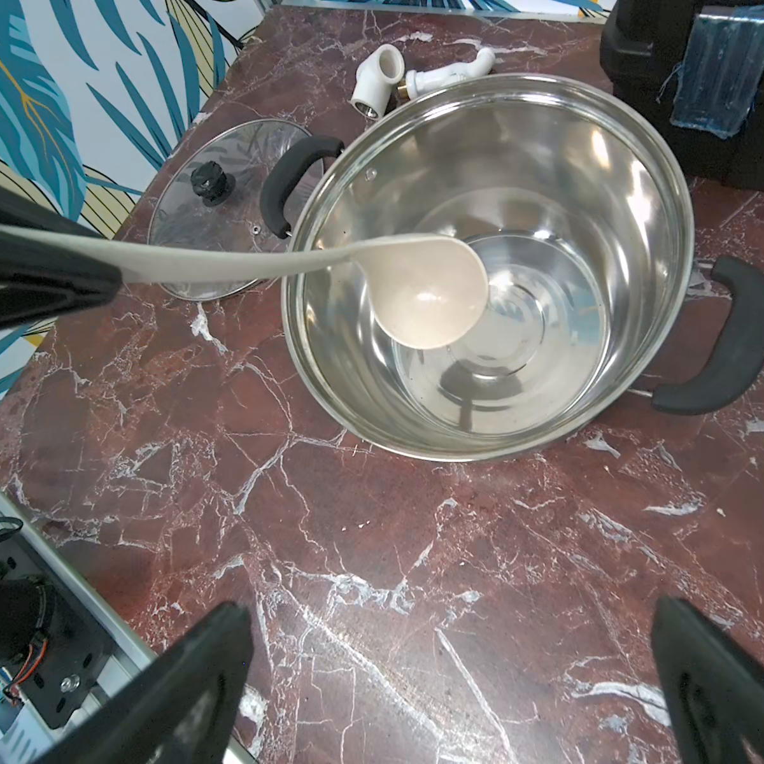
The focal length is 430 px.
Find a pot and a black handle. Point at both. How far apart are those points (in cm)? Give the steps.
Pot: at (517, 163), depth ~ 33.5 cm
Black handle: at (730, 372), depth ~ 20.0 cm
Offset in the image plane ~ 17.1 cm
Depth offset = 33.5 - 20.0 = 13.5 cm
Distance = sqrt(offset in the image plane**2 + depth offset**2) = sqrt(17.1**2 + 13.5**2) = 21.8 cm
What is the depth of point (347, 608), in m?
0.335
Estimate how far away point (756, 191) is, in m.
0.352
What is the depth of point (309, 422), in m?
0.397
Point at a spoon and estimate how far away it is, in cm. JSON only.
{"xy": [424, 272], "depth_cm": 29.3}
